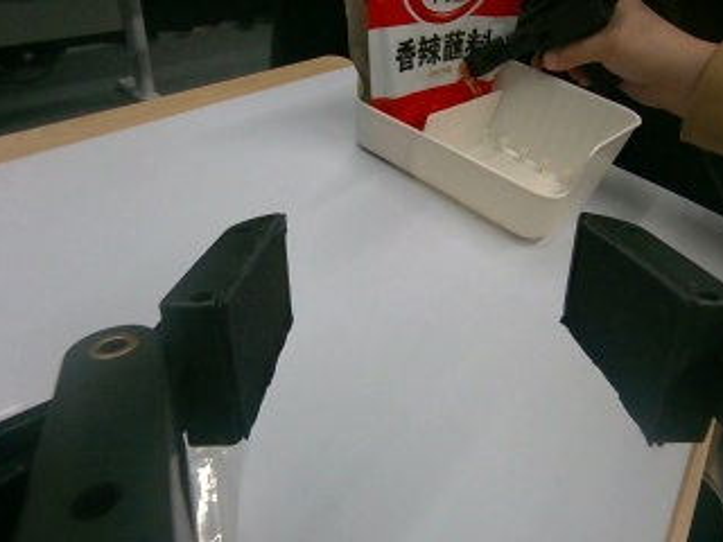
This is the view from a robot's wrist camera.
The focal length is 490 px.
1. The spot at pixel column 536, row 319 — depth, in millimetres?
344 mm
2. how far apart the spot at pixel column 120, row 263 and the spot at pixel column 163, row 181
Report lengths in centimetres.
10 cm
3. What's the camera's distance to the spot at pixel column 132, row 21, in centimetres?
168 cm
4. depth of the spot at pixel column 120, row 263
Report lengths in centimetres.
34 cm
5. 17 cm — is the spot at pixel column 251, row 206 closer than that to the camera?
No
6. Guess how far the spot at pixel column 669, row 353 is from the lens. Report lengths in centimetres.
8 cm
